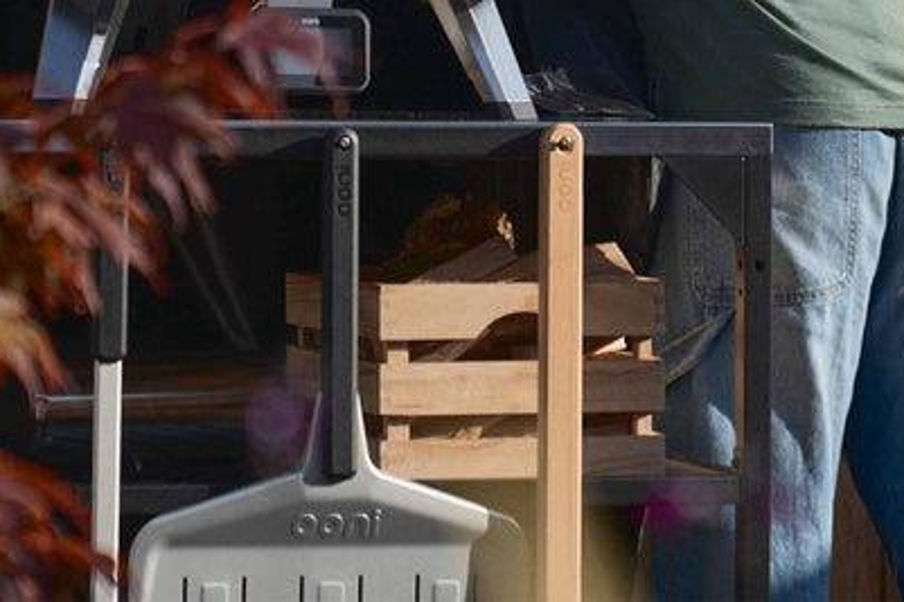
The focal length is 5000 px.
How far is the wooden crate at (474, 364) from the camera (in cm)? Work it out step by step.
Edges: (285, 369), (662, 369)
Real size ≈ 38.8 cm
Apparent size = 662 - 285 = 377 px
Depth = focal length * real size / apparent size = 5000 * 38.8 / 377 = 514.6 cm
